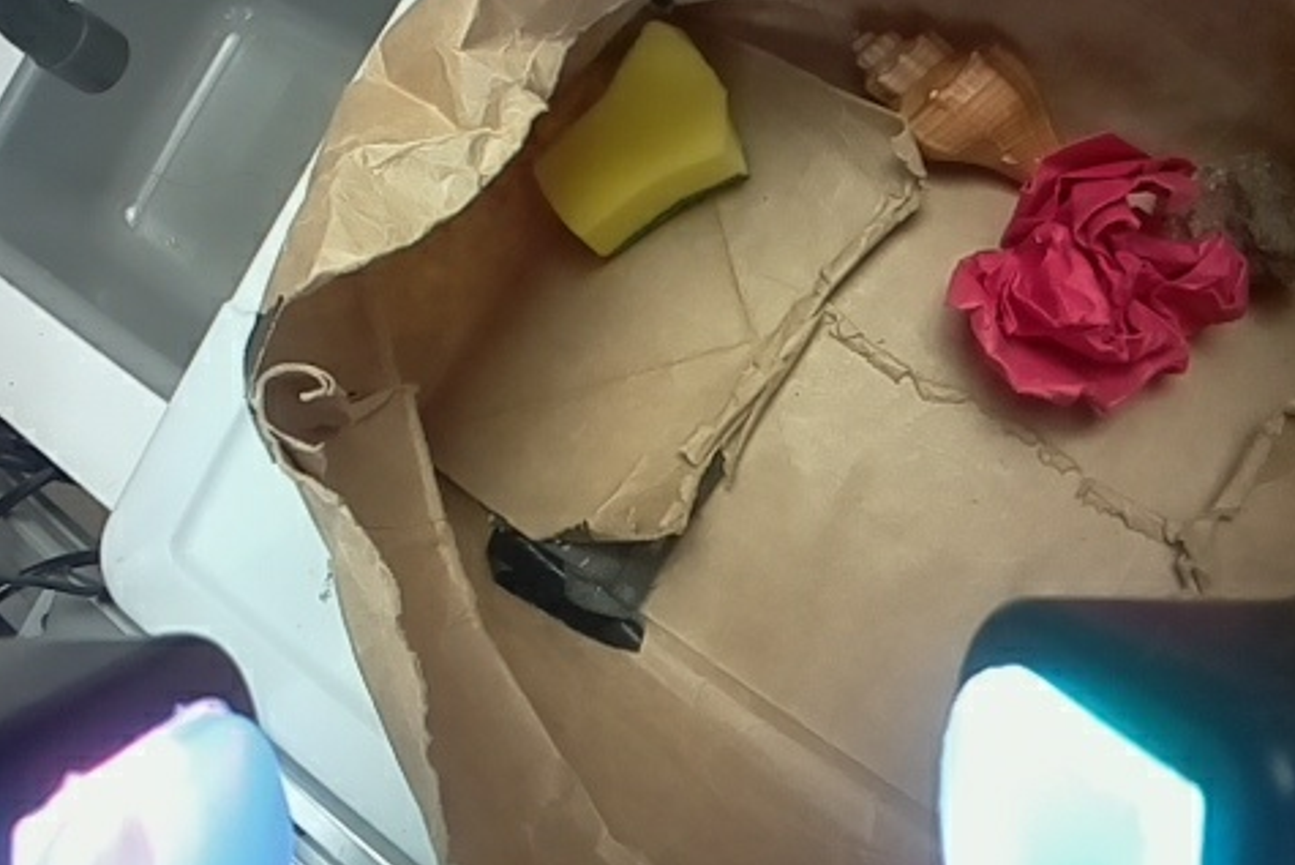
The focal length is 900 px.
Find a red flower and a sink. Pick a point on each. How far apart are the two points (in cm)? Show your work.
Red flower: pixel (1094, 276), depth ≈ 18.4 cm
Sink: pixel (167, 159), depth ≈ 42.6 cm
Gap in the image plane ≈ 31.2 cm
Depth gap = 42.6 − 18.4 = 24.2 cm
Distance = √(gap in the image plane² + depth gap²) = √(31.2² + 24.2²) = 39.5 cm
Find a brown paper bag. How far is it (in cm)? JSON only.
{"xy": [413, 118], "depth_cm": 17.3}
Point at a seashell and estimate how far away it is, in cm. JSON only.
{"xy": [963, 99], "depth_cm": 21.6}
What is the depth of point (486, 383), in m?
0.26
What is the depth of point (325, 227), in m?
0.15
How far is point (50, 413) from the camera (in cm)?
35.1
